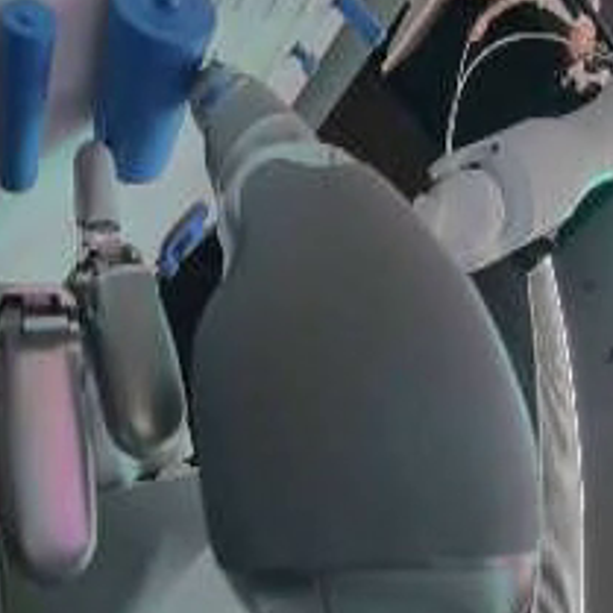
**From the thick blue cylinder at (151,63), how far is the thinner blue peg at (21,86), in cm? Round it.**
4 centimeters.

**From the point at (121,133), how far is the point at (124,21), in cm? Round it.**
4 centimeters.

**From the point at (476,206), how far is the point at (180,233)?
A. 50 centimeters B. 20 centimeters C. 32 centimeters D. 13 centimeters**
C. 32 centimeters

